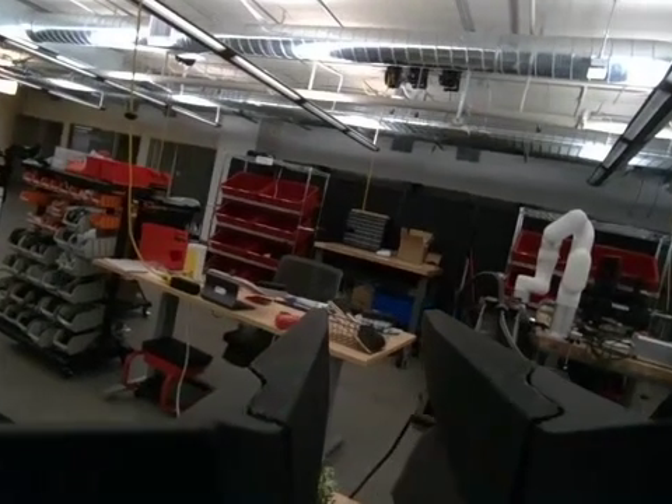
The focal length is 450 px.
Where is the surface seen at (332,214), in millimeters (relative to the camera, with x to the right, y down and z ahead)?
(-42, -454, 5579)

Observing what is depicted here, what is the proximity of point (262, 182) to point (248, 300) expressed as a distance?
3.390 metres

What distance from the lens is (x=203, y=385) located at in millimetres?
2905

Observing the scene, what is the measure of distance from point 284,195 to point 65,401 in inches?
136.41

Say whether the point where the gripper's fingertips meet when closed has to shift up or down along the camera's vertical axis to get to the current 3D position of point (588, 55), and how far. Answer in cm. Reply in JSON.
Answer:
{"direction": "up", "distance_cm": 156.6}

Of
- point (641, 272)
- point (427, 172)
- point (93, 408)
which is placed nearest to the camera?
point (93, 408)

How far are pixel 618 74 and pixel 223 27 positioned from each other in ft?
11.960

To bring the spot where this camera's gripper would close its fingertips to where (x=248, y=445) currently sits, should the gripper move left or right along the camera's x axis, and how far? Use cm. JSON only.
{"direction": "left", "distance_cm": 1.9}

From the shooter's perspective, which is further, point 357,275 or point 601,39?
point 357,275

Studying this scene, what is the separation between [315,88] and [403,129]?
1187mm

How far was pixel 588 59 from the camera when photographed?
3539 mm

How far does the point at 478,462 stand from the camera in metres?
0.076

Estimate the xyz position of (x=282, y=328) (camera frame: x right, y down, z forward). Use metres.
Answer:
(-0.258, 0.367, 2.175)

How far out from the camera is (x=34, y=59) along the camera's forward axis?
18.889ft

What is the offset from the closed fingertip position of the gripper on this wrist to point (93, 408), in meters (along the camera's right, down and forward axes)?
(-1.421, 0.888, 2.494)

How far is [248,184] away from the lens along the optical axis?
18.805ft

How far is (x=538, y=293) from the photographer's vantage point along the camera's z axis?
2.327m

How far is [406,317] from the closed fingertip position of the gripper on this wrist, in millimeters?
4932

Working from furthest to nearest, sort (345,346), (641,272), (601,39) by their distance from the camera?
(641,272) → (601,39) → (345,346)

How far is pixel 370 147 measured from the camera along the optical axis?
575.5cm

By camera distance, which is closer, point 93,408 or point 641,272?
point 93,408

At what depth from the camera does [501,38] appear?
3752 millimetres

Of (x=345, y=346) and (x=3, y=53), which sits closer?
(x=345, y=346)

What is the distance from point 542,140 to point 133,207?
14.134 ft

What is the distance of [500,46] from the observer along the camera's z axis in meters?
3.763

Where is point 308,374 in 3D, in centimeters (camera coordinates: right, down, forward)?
(-0.4, 2.0, 7.5)

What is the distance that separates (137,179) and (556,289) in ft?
8.614
